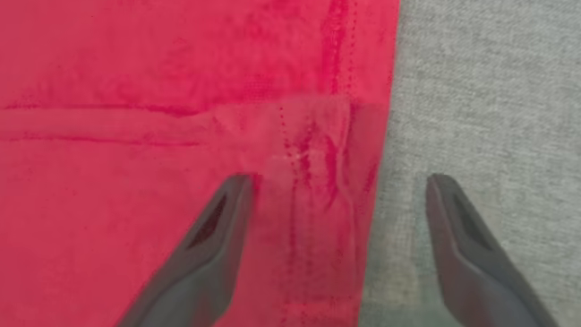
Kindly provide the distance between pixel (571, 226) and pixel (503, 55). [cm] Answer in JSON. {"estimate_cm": 5.0}
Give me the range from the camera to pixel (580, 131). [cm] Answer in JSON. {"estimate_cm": 11.4}
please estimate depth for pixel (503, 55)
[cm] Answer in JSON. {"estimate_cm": 11.8}
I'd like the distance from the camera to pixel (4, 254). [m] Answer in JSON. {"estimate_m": 0.139}
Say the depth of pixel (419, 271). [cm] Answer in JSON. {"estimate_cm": 11.9}
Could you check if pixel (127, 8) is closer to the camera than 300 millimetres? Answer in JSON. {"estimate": true}
